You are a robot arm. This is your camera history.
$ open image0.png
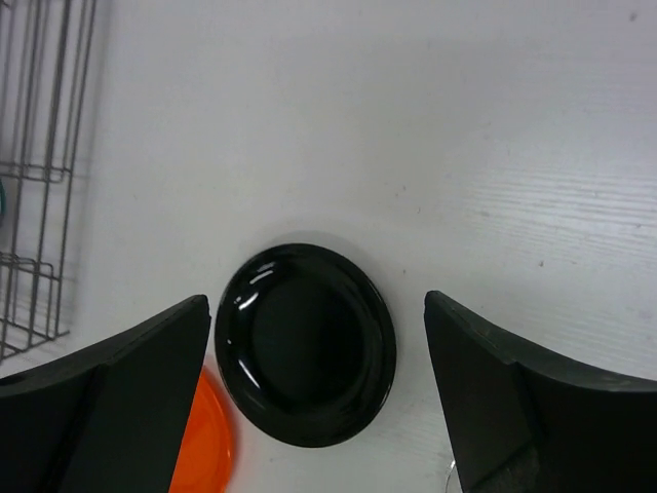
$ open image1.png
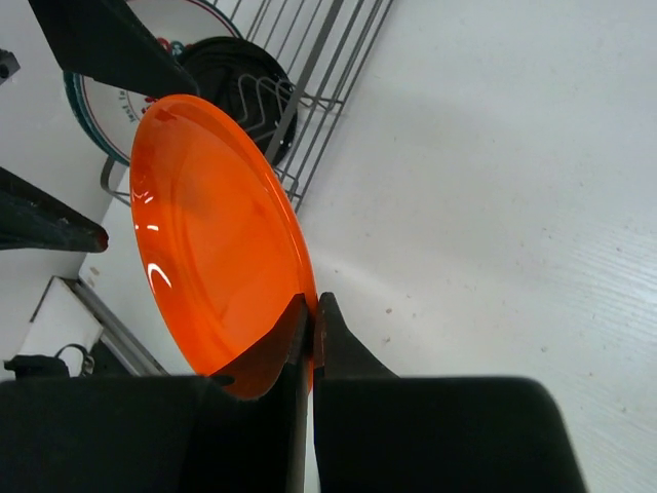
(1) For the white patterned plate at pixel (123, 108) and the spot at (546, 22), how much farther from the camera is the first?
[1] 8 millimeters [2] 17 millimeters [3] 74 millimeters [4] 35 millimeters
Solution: [3]
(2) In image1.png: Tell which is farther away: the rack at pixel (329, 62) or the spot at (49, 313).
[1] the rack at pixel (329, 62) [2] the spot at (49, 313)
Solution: [2]
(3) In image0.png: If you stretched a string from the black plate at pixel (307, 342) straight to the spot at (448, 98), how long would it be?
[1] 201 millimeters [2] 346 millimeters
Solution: [1]
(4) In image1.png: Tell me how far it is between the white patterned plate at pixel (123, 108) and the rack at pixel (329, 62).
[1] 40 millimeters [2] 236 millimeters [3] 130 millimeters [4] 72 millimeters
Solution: [2]
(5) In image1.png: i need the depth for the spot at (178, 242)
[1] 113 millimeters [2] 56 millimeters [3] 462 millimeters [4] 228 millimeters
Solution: [4]
